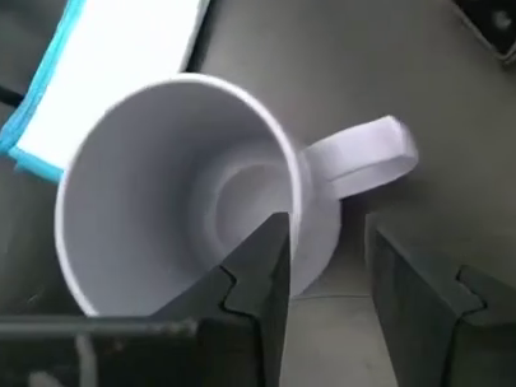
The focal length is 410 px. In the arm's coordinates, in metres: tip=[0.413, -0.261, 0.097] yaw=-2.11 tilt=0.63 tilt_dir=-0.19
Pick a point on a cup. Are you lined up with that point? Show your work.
Cup: pixel (190, 164)
Where the gripper would land if lowered vertically: (363, 246)
Offset right in the picture ≈ -0.073 m
Offset up in the picture ≈ 0.037 m
Picture right, in the arm's axes = (cos(yaw), sin(yaw)) = (cos(-2.11), sin(-2.11)) = (-0.513, -0.858)
Picture up, in the arm's axes = (-sin(yaw), cos(yaw)) = (0.858, -0.513)
Move = offset right * picture right + offset up * picture up = -0.073 * (-0.513, -0.858) + 0.037 * (0.858, -0.513) = (0.069, 0.044) m
Goal = tip + move = (0.413, -0.261) + (0.069, 0.044) = (0.482, -0.217) m
Distance to move = sqrt(0.069^2 + 0.044^2) = 0.082 m
Lined up (within 0.02 m)? 0.082 >= 0.02, so no
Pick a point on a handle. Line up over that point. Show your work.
Handle: pixel (366, 155)
Where the gripper would land if lowered vertically: (363, 246)
Offset right in the picture ≈ 0.010 m
Offset up in the picture ≈ 0.024 m
Picture right, in the arm's axes = (cos(yaw), sin(yaw)) = (cos(-2.11), sin(-2.11)) = (-0.513, -0.858)
Picture up, in the arm's axes = (-sin(yaw), cos(yaw)) = (0.858, -0.513)
Move = offset right * picture right + offset up * picture up = 0.010 * (-0.513, -0.858) + 0.024 * (0.858, -0.513) = (0.015, -0.021) m
Goal = tip + move = (0.413, -0.261) + (0.015, -0.021) = (0.428, -0.282) m
Distance to move = sqrt(0.015^2 + (-0.021)^2) = 0.026 m
Already lined up (within 0.02 m)? 0.026 >= 0.02, so no
